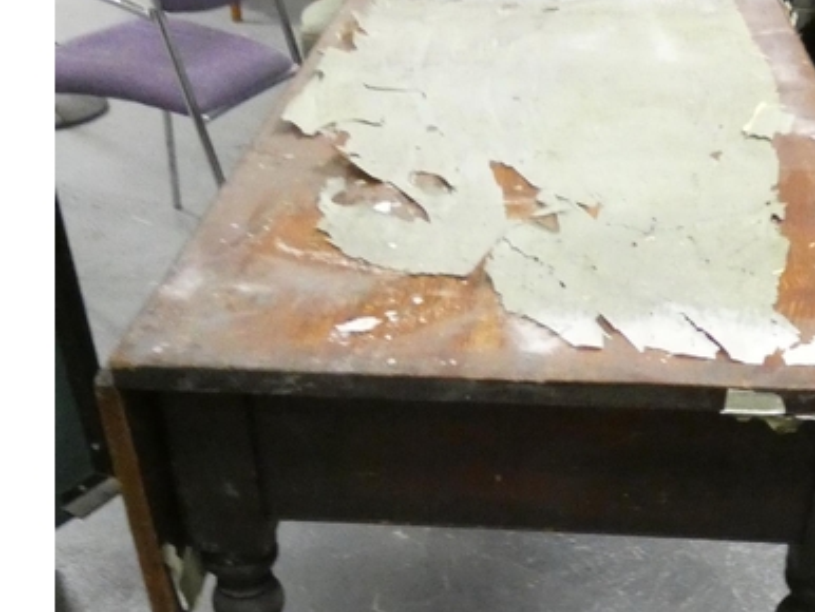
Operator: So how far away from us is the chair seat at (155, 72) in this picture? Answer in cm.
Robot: 266.1cm.
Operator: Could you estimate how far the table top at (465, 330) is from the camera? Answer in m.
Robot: 1.365m.
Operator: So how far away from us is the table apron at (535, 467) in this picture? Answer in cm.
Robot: 140.9cm.
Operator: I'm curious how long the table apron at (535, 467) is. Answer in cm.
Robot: 48.3cm.
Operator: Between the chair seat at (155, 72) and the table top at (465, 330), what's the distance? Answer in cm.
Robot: 150.4cm.
